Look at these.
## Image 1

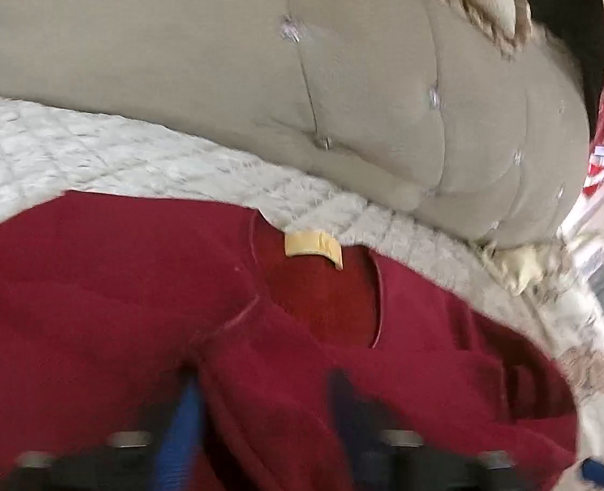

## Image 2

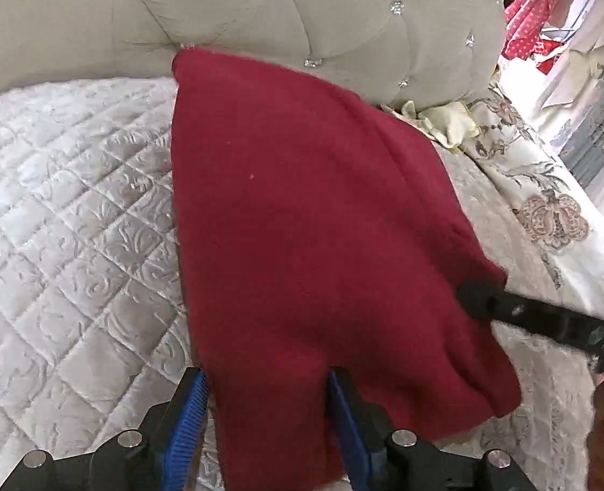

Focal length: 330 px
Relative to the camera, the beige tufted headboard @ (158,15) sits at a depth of 26 centimetres.
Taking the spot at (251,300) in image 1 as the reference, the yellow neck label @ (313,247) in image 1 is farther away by 6 centimetres.
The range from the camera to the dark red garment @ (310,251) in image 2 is 14 centimetres.
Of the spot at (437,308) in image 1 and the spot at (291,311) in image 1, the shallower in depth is the spot at (291,311) in image 1.
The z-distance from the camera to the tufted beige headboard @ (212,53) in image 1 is 25 centimetres.
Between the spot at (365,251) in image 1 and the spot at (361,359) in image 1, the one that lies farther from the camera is the spot at (365,251) in image 1.
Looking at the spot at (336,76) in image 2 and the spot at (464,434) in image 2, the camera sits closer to the spot at (464,434) in image 2.
